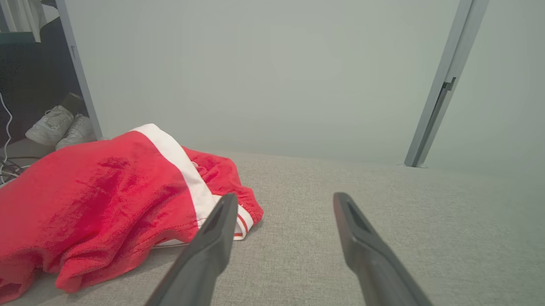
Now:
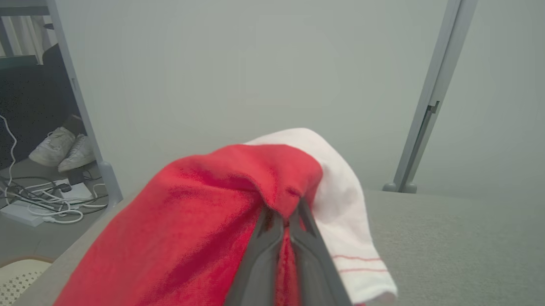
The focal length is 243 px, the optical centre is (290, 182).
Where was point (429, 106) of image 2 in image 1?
[444, 83]
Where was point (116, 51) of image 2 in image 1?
[119, 16]
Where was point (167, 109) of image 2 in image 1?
[171, 80]
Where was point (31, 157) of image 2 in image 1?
[28, 135]
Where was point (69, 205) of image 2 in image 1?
hidden
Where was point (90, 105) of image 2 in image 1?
[90, 76]
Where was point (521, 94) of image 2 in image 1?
[539, 72]
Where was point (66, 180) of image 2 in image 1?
hidden
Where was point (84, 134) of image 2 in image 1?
[83, 113]
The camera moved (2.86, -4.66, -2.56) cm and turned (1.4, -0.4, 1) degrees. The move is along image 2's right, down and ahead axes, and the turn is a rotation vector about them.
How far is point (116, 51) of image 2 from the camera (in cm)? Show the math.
Match in image 1: (119, 16)
Lens distortion: too large to triangulate
Depth ≈ 62.6 cm
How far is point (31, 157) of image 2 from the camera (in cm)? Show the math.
Match in image 1: (28, 135)
Lens distortion: too large to triangulate
Depth ≈ 104.4 cm
